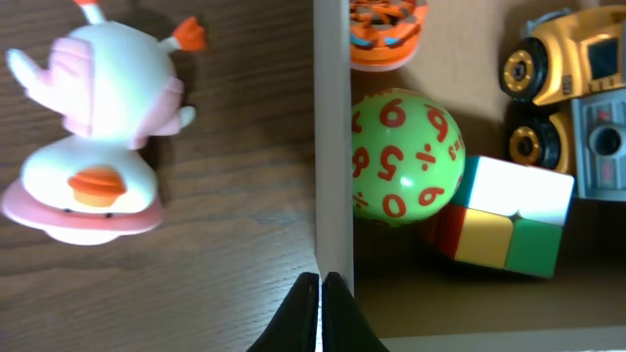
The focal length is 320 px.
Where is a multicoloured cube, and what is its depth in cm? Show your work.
Pixel: (501, 223)
Edge pixels: (490, 266), (512, 163)
Apparent size = √((512 - 490)² + (266 - 163)²) = 105 px
Real size ≈ 5.0 cm
Distance from the camera = focal length · real size / apparent size = 320 · 5.0 / 105 = 15.2 cm
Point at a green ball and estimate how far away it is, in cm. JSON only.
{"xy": [407, 141], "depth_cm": 12.8}
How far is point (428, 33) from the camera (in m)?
0.187
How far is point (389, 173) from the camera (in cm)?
12.9
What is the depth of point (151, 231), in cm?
18.5
